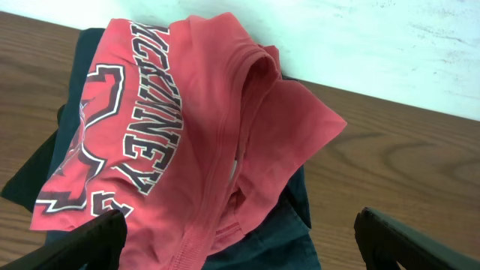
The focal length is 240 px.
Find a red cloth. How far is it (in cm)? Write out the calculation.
Position in the image: (192, 109)
Edge pixels: (82, 99), (282, 189)
Apparent size = sqrt((282 - 82)**2 + (189 - 99)**2) = 219 px
Physical size ~ 20.4 cm
Distance from the camera = focal length * physical size / apparent size = 240 * 20.4 / 219 = 22.4 cm
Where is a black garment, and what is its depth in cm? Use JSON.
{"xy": [275, 247], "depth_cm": 21.2}
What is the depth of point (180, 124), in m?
0.220
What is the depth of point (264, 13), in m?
0.304
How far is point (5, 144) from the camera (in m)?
0.307
